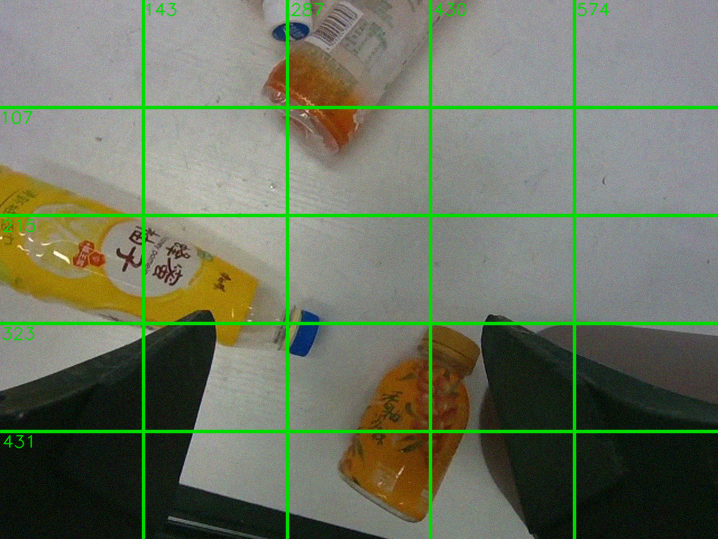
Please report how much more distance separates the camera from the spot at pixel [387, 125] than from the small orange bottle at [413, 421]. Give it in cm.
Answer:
5.8 cm
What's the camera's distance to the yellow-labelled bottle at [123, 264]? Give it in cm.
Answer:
25.1 cm
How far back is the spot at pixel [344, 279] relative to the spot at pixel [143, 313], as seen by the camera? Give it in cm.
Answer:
6.7 cm
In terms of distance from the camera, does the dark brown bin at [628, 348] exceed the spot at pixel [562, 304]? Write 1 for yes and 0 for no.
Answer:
0
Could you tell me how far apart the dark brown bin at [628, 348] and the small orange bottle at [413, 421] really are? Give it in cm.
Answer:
13.1 cm
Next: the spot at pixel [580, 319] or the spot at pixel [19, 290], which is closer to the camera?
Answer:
The spot at pixel [19, 290]
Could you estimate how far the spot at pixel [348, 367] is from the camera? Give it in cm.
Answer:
32.3 cm
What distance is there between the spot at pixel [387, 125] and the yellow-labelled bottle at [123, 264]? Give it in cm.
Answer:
20.0 cm
